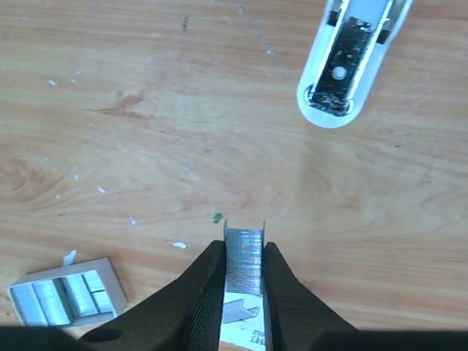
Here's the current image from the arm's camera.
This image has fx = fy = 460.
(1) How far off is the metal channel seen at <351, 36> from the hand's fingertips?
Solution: about 8.8 centimetres
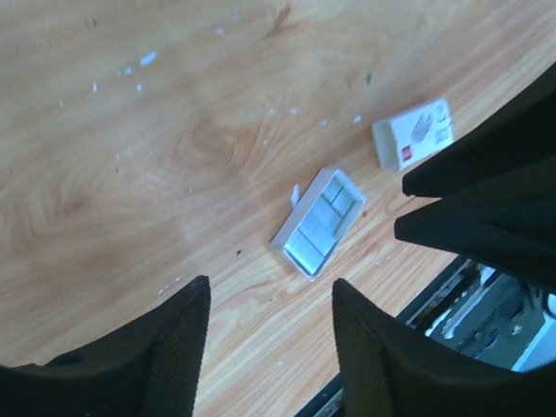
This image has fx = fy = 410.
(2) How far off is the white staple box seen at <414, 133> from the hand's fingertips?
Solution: about 15.6 centimetres
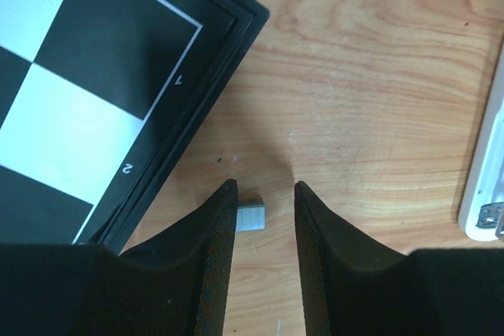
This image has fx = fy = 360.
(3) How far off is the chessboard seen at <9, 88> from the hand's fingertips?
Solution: about 9.4 centimetres
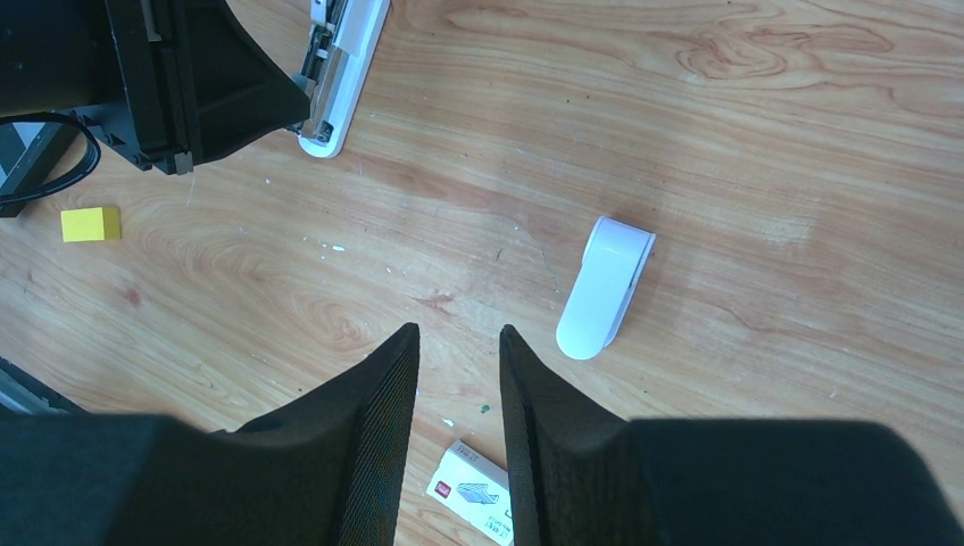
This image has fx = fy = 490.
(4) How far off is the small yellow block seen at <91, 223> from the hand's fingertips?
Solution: about 37.0 centimetres
